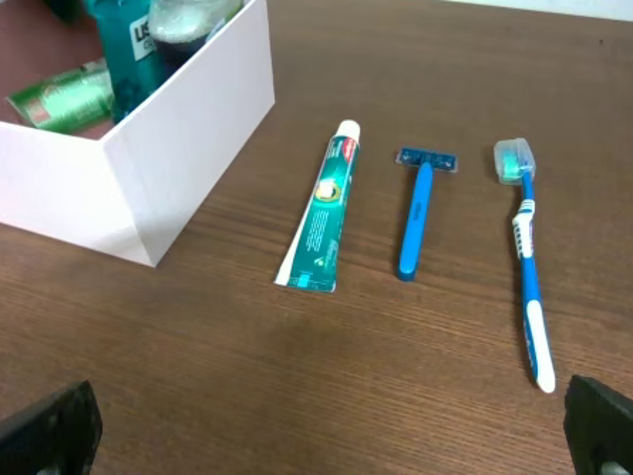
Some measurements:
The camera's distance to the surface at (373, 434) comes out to 21.4 cm.
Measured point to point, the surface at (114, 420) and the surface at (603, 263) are 28.7 cm apart.
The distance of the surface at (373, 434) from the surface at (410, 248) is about 10.7 cm.
